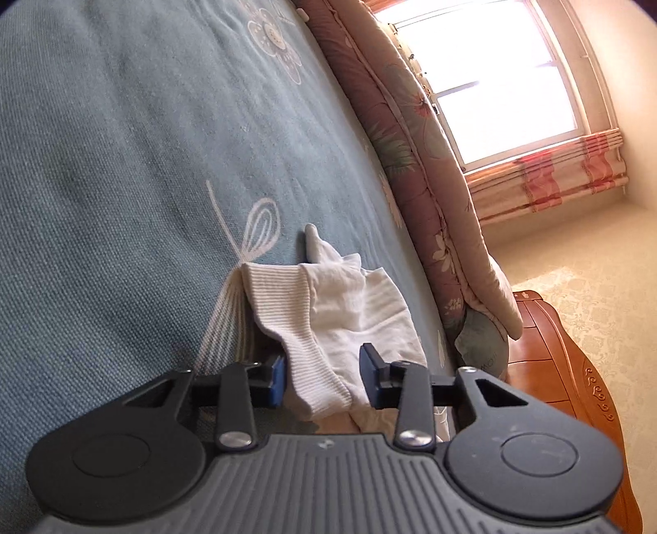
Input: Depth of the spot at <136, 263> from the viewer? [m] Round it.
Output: About 0.10 meters
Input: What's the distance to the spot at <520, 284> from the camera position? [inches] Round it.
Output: About 73 inches
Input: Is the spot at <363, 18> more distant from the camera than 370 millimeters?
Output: Yes
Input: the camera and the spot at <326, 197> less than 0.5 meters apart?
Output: Yes
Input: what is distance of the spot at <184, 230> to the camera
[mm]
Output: About 124 millimeters
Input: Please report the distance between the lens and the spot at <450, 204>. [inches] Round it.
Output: About 33 inches
